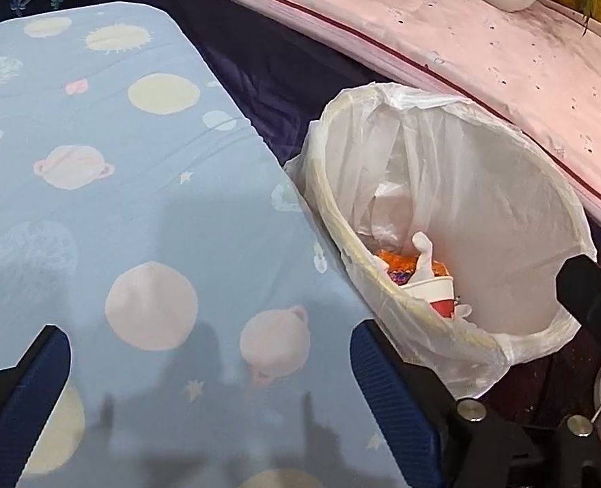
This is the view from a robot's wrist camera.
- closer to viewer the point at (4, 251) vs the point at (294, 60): the point at (4, 251)
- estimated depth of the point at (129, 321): 18.9 centimetres
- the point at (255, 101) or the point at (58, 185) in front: the point at (58, 185)
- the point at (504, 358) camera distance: 20.9 centimetres
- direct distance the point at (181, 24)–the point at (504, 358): 69.6 centimetres
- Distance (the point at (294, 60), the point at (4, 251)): 50.3 centimetres
